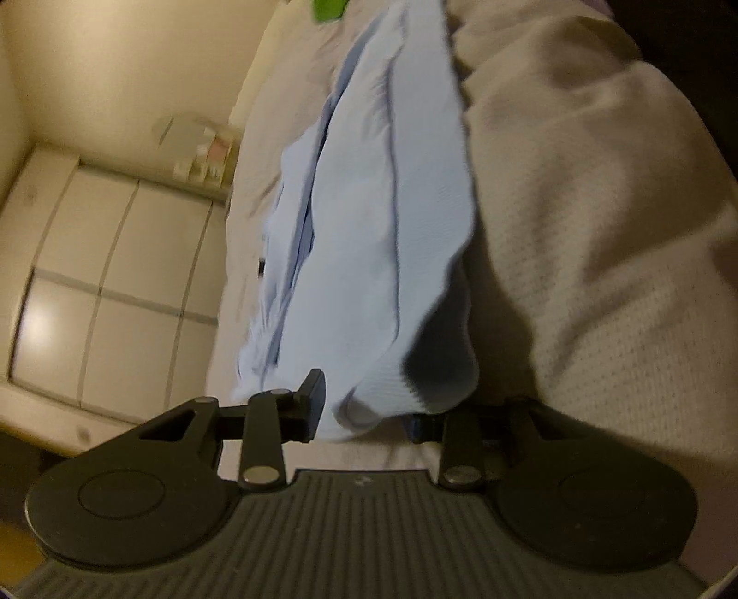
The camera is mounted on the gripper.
The green scrap near (330, 9) lies at roughly 63 centimetres from the camera.
Relative to the camera, the spot at (271, 415) sits at a depth of 9 centimetres.
The estimated depth of the spot at (128, 156) from the camera is 196 centimetres.
The spot at (220, 242) lies at roughly 233 centimetres from the camera.
As the crow flies, the green scrap near (330, 9) to the spot at (314, 89) is 34 centimetres.
Checking the spot at (314, 89) against the spot at (132, 137), the farther from the camera turns out to be the spot at (132, 137).
Comparing how far the spot at (264, 47) and the spot at (219, 155) are from the camera, the farther is the spot at (219, 155).
